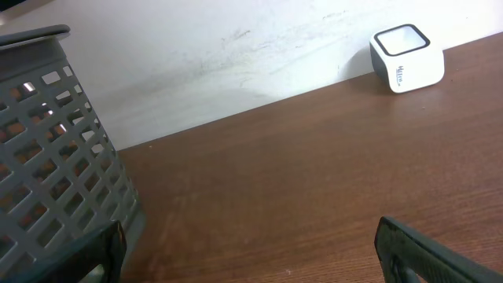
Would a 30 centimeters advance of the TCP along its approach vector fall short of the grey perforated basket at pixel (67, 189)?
No
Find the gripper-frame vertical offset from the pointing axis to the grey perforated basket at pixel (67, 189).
8.7 centimeters down
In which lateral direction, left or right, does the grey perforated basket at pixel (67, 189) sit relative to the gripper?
Left
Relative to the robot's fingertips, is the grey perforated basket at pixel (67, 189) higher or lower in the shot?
Higher
